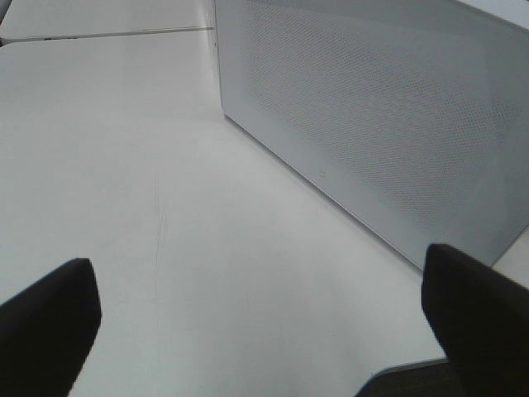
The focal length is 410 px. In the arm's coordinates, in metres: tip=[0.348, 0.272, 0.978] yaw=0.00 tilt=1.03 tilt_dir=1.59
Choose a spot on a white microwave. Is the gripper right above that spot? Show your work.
White microwave: at (392, 101)
Where the gripper would land: below the picture
Gap right in the picture ≈ 0.100 m
Gap up in the picture ≈ 0.195 m
Picture right, in the arm's axes = (cos(yaw), sin(yaw)) = (cos(0.00), sin(0.00)) = (1.000, 0.000)
Picture up, in the arm's axes = (-sin(yaw), cos(yaw)) = (0.000, 1.000)
Move = gap right × picture right + gap up × picture up = 0.100 × (1.000, 0.000) + 0.195 × (0.000, 1.000) = (0.100, 0.195) m
Target = tip + move = (0.348, 0.272) + (0.100, 0.195) = (0.448, 0.467) m
Length of the move = √(0.100² + 0.195²) = 0.219 m
Lined up (within 0.02 m)? 0.219 ≥ 0.02, so no
